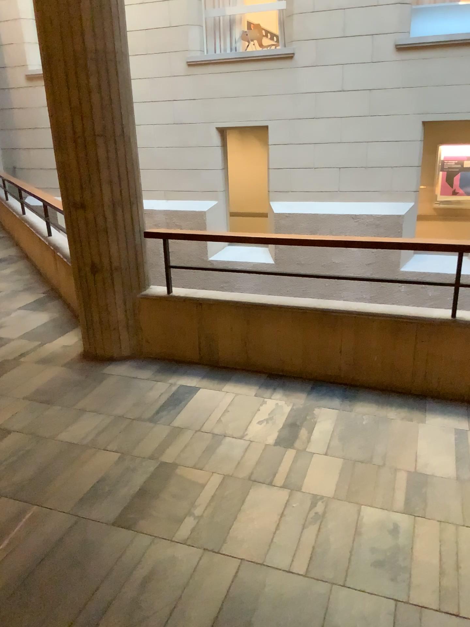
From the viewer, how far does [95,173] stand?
10.8ft

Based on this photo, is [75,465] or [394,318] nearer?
[75,465]

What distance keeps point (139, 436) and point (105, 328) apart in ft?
3.63

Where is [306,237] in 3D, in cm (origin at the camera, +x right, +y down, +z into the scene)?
(44, -42, 315)

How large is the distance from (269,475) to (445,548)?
81 centimetres

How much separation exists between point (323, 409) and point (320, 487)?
71cm

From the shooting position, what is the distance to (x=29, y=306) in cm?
489

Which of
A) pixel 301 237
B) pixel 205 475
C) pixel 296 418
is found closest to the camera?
pixel 205 475

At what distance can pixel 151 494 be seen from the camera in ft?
7.77

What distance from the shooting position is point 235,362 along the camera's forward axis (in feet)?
11.6

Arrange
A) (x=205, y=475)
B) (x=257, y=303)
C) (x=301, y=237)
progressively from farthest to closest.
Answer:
(x=257, y=303) → (x=301, y=237) → (x=205, y=475)

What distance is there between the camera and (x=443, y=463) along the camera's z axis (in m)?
2.50

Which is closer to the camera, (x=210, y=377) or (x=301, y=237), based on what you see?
(x=301, y=237)

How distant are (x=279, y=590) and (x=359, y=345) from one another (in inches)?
66.3

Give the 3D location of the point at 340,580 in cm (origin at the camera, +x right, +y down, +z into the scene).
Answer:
(39, 100, 190)

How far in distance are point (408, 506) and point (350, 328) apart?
1.23 m

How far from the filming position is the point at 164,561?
78.8 inches

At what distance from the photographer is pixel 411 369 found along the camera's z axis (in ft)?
10.3

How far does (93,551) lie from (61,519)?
10.2 inches

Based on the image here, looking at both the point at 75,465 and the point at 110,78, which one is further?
the point at 110,78

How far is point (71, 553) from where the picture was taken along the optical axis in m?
2.05

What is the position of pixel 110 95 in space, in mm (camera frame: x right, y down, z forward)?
(-773, -1317, 3242)

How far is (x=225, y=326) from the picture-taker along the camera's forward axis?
11.6ft
